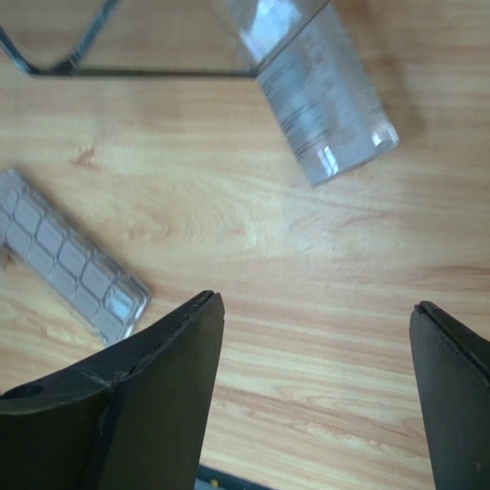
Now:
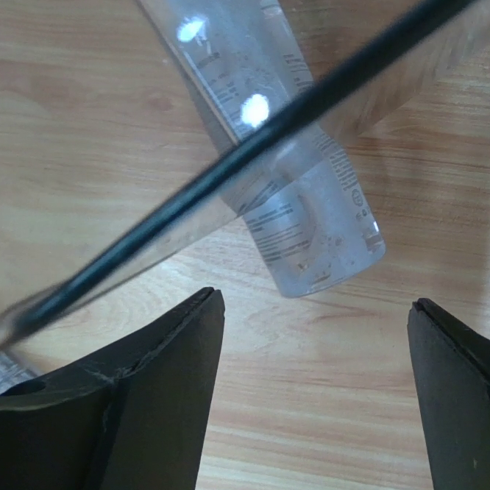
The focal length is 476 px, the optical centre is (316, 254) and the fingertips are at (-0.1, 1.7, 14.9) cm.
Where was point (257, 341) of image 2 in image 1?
[299, 244]
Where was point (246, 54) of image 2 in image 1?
out of view
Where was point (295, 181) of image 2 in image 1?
[316, 78]
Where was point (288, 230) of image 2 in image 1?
[314, 122]
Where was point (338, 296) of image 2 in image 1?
[364, 200]
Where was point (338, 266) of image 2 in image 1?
[350, 153]
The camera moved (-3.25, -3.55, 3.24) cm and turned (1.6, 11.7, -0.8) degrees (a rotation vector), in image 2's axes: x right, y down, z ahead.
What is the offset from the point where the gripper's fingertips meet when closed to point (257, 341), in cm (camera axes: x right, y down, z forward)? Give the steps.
In image 1: (299, 244)
Lens distortion: small
Without the rotation = (299, 244) rotated by (-1.6, -11.7, 0.8) degrees = (200, 256)
Shift in y = 256 - 341 = -85 px
Pixels from centre = 256 - 254 = 2 px
Depth = (focal length · move down - pixels from centre · move ahead) / shift = (476 · (-3.55) - 2 · 3.24) / (-85) = (-1689.8 - 6.48) / (-85) = -1696.28 / (-85) = 20.0 cm
Right of the camera = (x - centre x) · depth / focal length = (257 - 316) · 20.0 / 476 = -2.5 cm
Down from the camera = (y - centre y) · depth / focal length = (341 - 254) · 20.0 / 476 = 3.7 cm
From the fingertips = (right, down, depth) - fingertips = (-2.5, 3.7, 20.0) - (-0.1, 1.7, 14.9) = (-2.4, 2.0, 5.1) cm
Between the fingers? no
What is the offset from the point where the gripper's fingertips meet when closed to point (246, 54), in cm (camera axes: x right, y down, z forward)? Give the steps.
In image 1: out of view, so can't triangulate
Depth ≈ 14.6 cm
Right of the camera = (x - centre x) · depth / focal length = (246 - 316) · 14.6 / 476 = -2.1 cm
Down from the camera = (y - centre y) · depth / focal length = (54 - 254) · 14.6 / 476 = -6.1 cm
From the fingertips = (right, down, depth) - fingertips = (-2.1, -6.1, 14.6) - (-0.1, 1.7, 14.9) = (-2.0, -7.8, -0.3) cm
Between the fingers? no
